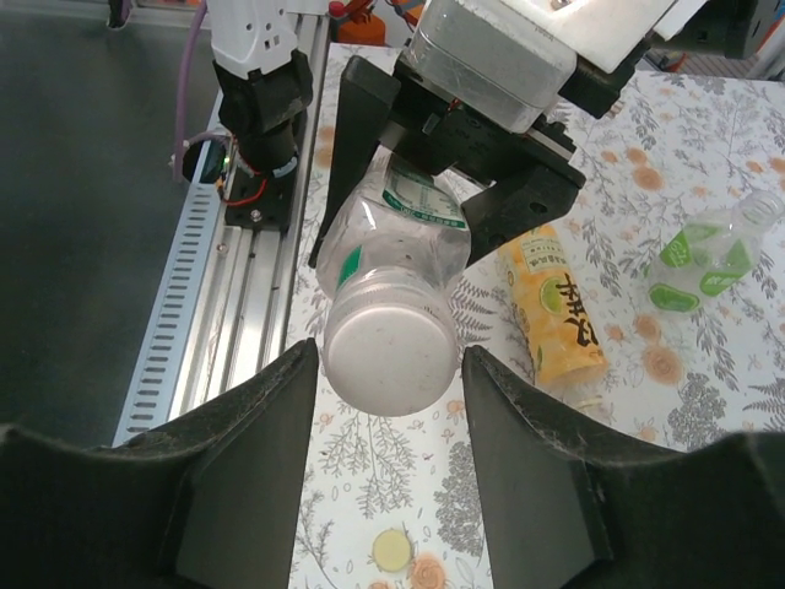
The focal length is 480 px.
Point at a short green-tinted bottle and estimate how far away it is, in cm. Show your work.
Position in the image: (705, 258)
Edge pixels: (688, 216), (739, 279)
Size in pixels = sqrt((739 - 688)**2 + (279 - 216)**2) = 81 px
Actual size ~ 7.2 cm
Distance from the camera = focal length * actual size / size in pixels = 480 * 7.2 / 81 = 42.7 cm
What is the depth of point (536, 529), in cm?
7.3
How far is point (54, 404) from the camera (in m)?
0.42
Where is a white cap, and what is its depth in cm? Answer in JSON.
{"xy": [385, 358], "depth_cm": 13.7}
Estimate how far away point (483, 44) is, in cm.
12.5
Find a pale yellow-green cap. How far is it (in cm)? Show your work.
Position in the image: (393, 550)
Edge pixels: (376, 561), (408, 540)
Size in pixels = sqrt((408 - 376)**2 + (561 - 540)**2) = 38 px
Actual size ~ 3.0 cm
Distance from the camera = focal length * actual size / size in pixels = 480 * 3.0 / 38 = 37.9 cm
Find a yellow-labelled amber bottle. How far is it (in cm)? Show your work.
Position in the image: (558, 308)
Edge pixels: (519, 320), (580, 297)
Size in pixels = sqrt((580 - 519)**2 + (320 - 297)**2) = 65 px
Actual size ~ 5.9 cm
Distance from the camera = focal length * actual size / size in pixels = 480 * 5.9 / 65 = 43.6 cm
